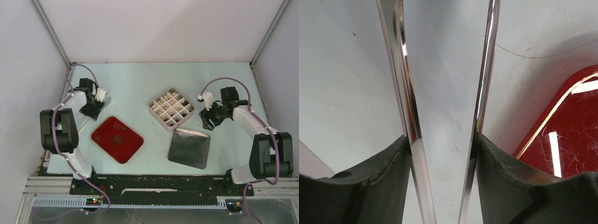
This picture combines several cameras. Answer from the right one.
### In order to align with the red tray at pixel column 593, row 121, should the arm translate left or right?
Right.

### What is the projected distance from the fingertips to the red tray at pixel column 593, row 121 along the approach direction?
10 mm.

